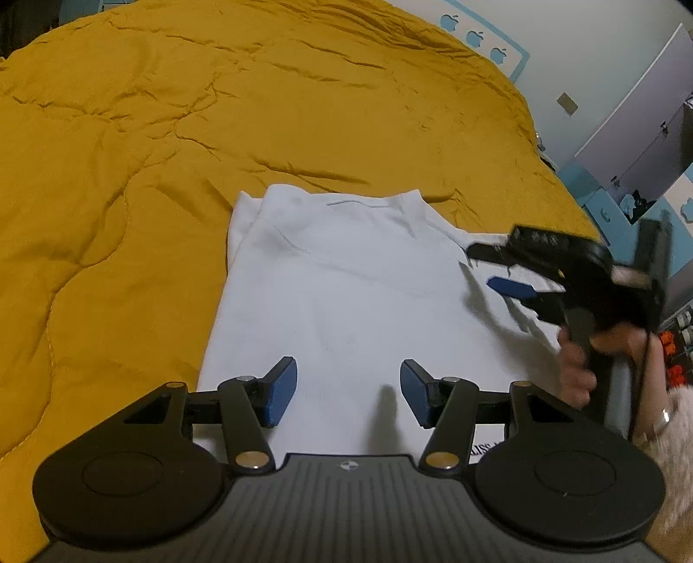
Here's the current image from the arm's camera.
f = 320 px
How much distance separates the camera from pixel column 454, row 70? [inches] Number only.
50.0
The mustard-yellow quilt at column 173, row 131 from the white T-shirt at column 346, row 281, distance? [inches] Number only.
9.2
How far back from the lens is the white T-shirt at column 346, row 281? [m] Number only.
0.238
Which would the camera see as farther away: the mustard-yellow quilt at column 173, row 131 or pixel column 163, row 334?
mustard-yellow quilt at column 173, row 131
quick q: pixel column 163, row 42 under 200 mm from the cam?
no
